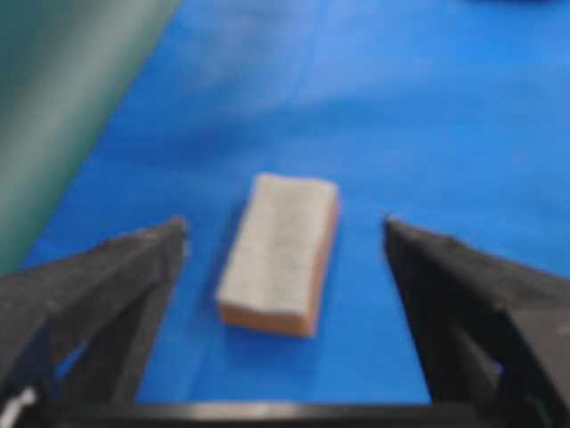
Edge to edge, the sponge near x=280, y=252 spans 6.2 centimeters.
The distance from the camera to the sponge near x=280, y=252 is 33.5 centimeters.
Measured along its longest side, the sponge near x=280, y=252 is about 10.1 centimeters.
